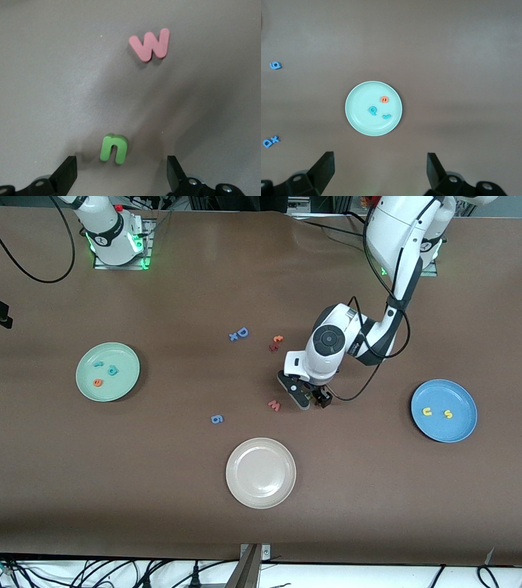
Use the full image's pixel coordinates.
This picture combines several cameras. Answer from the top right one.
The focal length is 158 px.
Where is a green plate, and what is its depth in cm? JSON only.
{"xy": [359, 118], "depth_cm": 57.7}
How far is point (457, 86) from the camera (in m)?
0.554
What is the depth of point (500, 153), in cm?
60.0
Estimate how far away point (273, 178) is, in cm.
63.9
